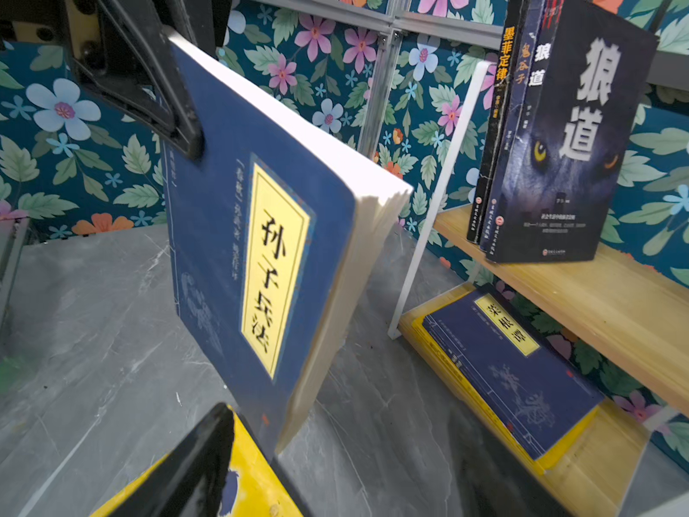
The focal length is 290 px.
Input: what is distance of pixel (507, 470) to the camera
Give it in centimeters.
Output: About 6.8 cm.
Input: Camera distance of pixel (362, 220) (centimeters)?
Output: About 7.6 cm.
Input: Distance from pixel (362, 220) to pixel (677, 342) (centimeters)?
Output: About 34.7 cm.
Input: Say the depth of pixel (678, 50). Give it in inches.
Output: About 13.7 in.
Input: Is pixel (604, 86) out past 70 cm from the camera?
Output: Nope.
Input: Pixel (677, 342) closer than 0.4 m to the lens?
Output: Yep.
